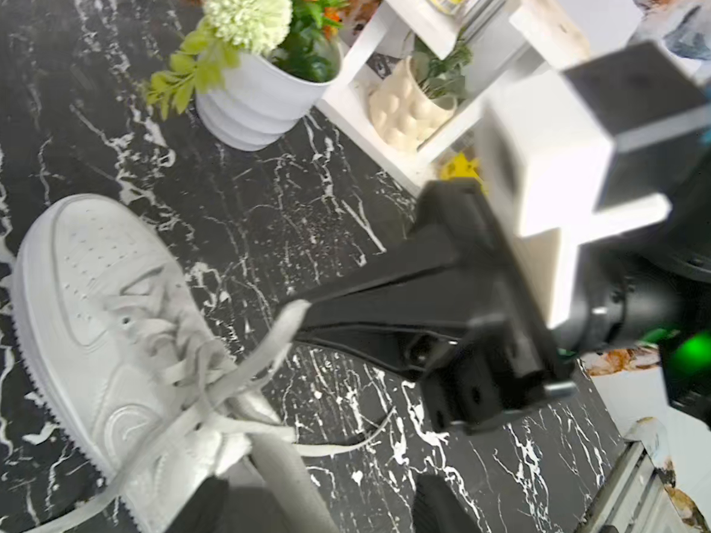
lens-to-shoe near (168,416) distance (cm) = 21
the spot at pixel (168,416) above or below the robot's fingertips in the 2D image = above
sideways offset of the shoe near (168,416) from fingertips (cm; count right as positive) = -8
